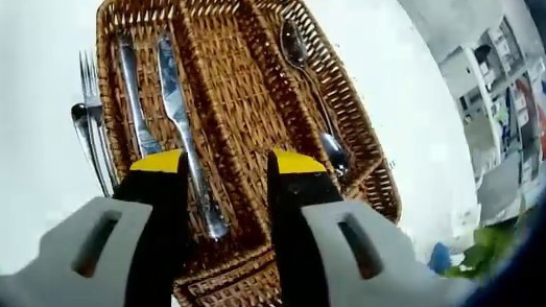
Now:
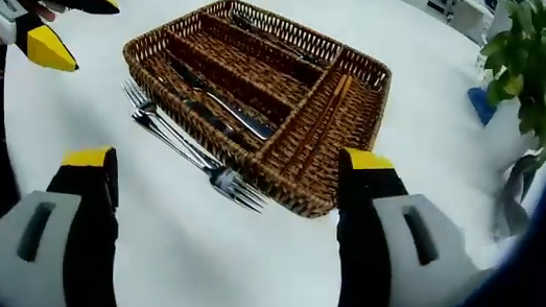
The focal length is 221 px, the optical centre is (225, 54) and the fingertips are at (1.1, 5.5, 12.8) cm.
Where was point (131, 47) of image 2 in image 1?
[114, 4]
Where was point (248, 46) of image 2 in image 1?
[276, 81]
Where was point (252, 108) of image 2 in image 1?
[223, 190]
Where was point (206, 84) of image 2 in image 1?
[188, 114]
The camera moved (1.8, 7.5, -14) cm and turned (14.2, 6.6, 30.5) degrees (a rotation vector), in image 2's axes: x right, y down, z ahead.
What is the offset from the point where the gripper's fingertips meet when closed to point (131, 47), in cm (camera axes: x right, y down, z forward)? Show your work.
Same point in image 1: (114, 4)
Lens distortion: significant, but it mostly cancels in the depth
Corrected for the turn = (114, 4) rotated by (-14.2, -6.6, -30.5) degrees = (84, 130)
Shift in y = 130 − 47 = 83 px
Pixels from centre = 130 − 54 = 76 px
Depth = (focal length × move down − pixels from centre × move ahead) ÷ shift = (221 × 7.5 − 76 × (-14)) ÷ 83 = (1657.5 − (-1064)) ÷ 83 = 2721.5 ÷ 83 = 32.8 cm
Right of the camera ≈ -15.0 cm
Down from the camera ≈ -1.1 cm
From the fingertips = (right, down, depth) − fingertips = (-15.0, -1.1, 32.8) − (1.1, 5.5, 12.8) = (-16.1, -6.6, 20.0) cm
Between the fingers? no
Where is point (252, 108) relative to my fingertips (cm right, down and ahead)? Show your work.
Same point in image 1: (223, 190)
Lens distortion: too large to triangulate
Estimated depth ≈ 28.0 cm
Right of the camera ≈ 3.5 cm
Down from the camera ≈ 7.0 cm
From the fingertips = (right, down, depth) − fingertips = (3.5, 7.0, 28.0) − (1.1, 5.5, 12.8) = (2.4, 1.5, 15.2) cm
Between the fingers? no
